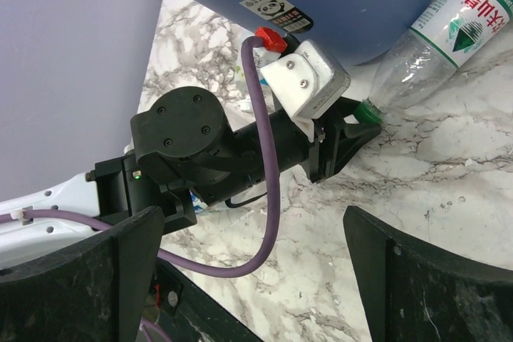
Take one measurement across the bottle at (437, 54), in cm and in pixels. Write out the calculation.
Real span ≈ 6.0 cm
Opposite edges: (411, 26), (454, 72)
Span in pixels = √((454 − 411)² + (72 − 26)²) = 63 px
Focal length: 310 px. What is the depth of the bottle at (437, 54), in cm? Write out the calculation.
Distance = focal length × real span ÷ span in pixels = 310 × 6.0 ÷ 63 = 29.5 cm
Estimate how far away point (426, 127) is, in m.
0.335
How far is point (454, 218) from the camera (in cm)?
30.8
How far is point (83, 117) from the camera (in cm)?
73.2
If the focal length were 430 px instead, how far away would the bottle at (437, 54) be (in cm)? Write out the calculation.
Distance = focal length × real span ÷ span in pixels = 430 × 6.0 ÷ 63 = 41.0 cm
